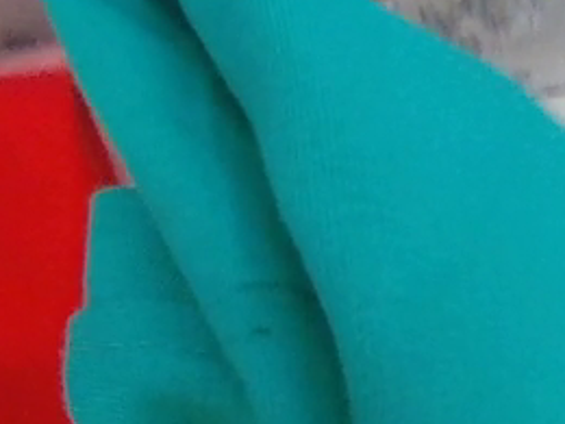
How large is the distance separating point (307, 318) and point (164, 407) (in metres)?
0.017

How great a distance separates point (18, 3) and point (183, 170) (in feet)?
0.680

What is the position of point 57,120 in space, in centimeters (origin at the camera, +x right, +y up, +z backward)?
(-5.5, 2.2, -22.7)

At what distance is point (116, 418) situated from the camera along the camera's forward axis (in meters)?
0.087

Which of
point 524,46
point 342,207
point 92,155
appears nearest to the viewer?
point 342,207

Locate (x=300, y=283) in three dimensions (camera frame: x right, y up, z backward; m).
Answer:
(0.002, -0.007, -0.084)

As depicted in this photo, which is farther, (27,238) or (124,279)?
(27,238)

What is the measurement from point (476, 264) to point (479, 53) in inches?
9.95

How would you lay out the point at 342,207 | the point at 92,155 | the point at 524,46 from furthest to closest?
the point at 524,46, the point at 92,155, the point at 342,207

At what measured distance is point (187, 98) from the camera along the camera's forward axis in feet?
0.299

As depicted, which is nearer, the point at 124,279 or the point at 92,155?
the point at 124,279

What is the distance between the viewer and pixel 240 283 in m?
0.083

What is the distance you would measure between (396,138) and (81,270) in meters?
0.157

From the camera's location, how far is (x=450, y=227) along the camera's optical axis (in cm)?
8.6

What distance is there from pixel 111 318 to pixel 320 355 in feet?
0.072

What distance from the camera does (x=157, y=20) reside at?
0.310 ft

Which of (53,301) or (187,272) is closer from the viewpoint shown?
(187,272)

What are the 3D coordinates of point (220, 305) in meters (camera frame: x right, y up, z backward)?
(-0.006, -0.009, -0.084)

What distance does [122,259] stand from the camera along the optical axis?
92 millimetres

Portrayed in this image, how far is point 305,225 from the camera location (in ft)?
0.262

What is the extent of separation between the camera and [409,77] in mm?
90

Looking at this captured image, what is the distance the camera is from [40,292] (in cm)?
22.8
